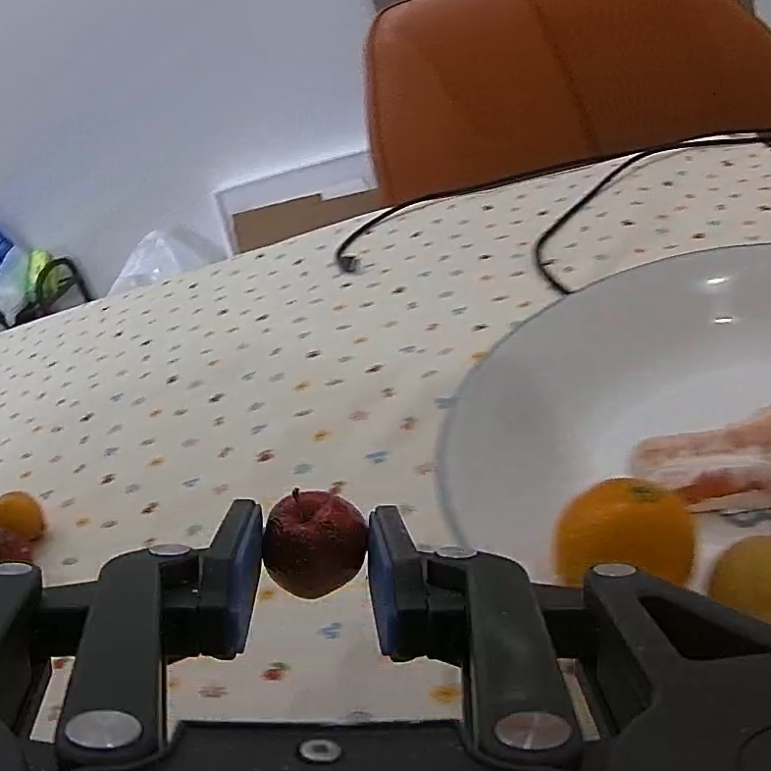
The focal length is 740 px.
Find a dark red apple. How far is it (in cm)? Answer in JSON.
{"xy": [315, 545], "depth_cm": 12.6}
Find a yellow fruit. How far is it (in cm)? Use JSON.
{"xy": [758, 580], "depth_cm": 14.7}
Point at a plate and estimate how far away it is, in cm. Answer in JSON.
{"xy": [742, 325], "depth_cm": 25.1}
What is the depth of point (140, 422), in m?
0.384
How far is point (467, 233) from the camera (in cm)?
47.0
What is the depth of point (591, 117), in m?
0.658
